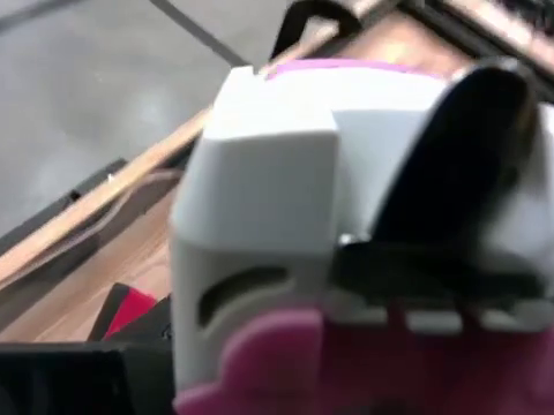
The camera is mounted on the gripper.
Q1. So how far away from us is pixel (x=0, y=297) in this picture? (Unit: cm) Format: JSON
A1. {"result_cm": 25.0}

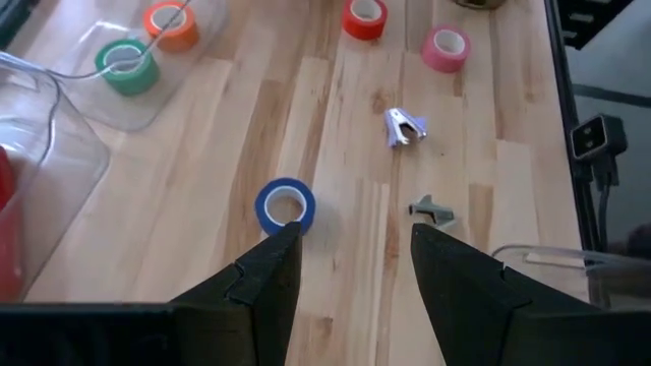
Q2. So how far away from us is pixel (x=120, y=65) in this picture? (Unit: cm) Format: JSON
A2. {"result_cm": 38.3}

